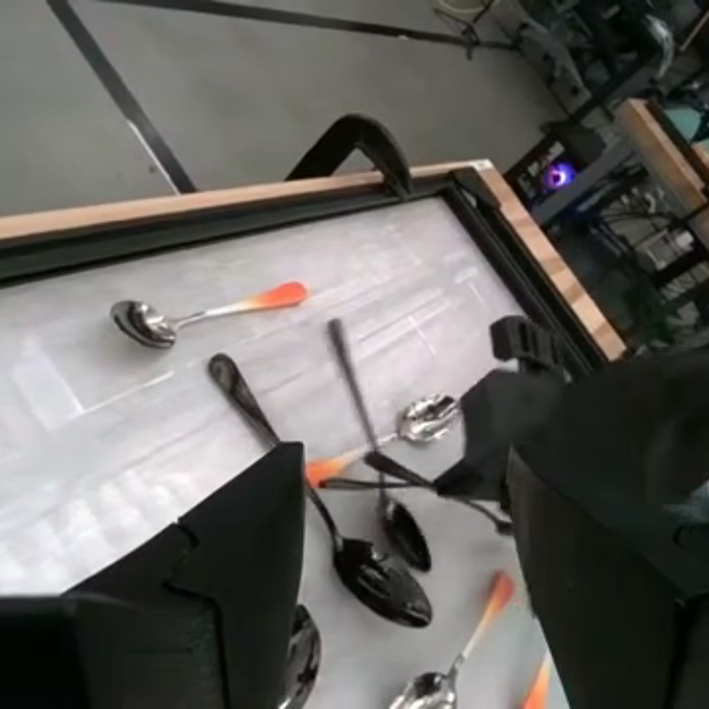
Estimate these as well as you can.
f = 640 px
In this camera frame, the fingers aim at the dark metal spoon at column 402, row 530 once they move down.
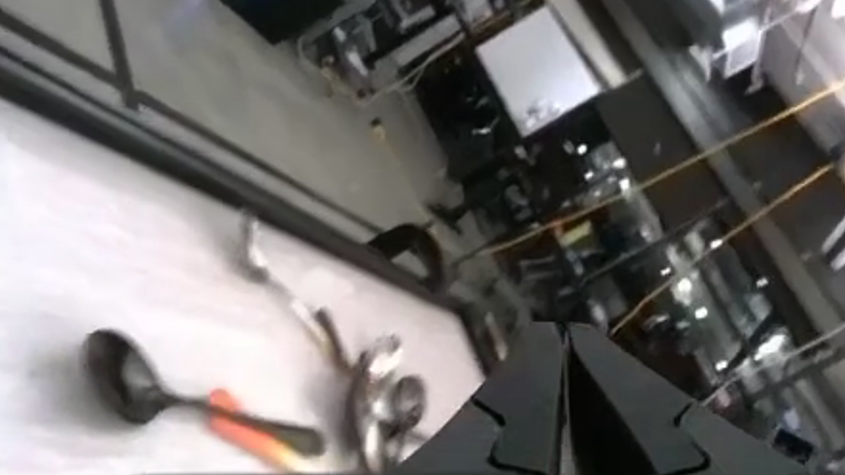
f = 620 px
In this camera frame, the fingers aim at the black-handled spoon once they move down.
